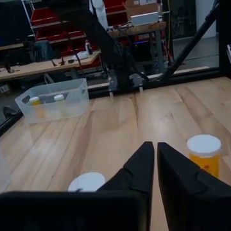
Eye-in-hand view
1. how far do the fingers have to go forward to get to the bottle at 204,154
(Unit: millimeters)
Something like 144 millimeters.
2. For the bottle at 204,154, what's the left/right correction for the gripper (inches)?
2.9 inches right.
